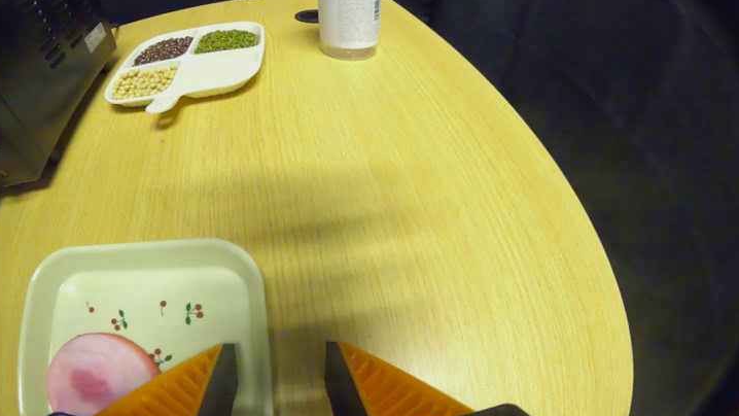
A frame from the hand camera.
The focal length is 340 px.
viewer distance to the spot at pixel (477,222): 20.6 centimeters.
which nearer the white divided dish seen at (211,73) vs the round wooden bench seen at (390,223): The round wooden bench.
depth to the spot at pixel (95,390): 10.4 centimeters.
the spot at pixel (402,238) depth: 19.4 centimeters.
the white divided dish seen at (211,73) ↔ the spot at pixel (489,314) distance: 29.9 centimeters.
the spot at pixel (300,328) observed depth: 15.7 centimeters.
